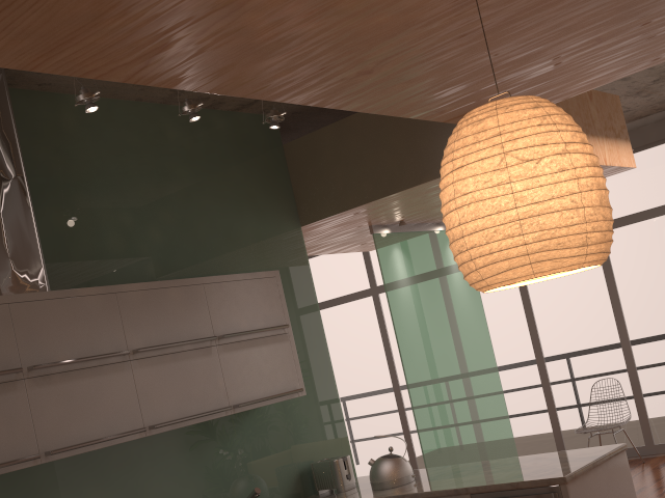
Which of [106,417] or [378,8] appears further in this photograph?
[106,417]

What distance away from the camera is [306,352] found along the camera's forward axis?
19.5 ft

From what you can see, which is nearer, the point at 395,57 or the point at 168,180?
the point at 395,57

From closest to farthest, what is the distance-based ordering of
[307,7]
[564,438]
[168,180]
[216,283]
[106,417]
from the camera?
[307,7]
[106,417]
[216,283]
[168,180]
[564,438]

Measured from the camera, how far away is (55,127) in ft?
16.3

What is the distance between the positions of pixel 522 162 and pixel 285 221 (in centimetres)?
411

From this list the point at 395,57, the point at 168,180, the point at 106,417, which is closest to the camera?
the point at 395,57

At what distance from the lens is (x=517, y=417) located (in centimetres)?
1017

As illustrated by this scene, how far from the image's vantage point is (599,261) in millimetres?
2140

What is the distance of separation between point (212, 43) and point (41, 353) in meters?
1.77

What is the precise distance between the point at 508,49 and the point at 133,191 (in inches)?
93.3

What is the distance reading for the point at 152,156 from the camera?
541 centimetres

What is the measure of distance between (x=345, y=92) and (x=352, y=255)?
766 centimetres

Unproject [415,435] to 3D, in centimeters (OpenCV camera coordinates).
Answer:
(101, 229, 1110)

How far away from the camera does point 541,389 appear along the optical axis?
392 inches

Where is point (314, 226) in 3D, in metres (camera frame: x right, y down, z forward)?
(-0.12, -0.15, 6.34)

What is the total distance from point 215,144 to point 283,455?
6.47 feet

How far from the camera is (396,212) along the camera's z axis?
21.3 ft

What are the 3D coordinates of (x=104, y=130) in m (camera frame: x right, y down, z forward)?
(-1.25, -0.65, 5.20)

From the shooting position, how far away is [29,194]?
14.4ft

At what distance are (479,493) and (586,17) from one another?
2.38 meters

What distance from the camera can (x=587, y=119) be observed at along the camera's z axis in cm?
639
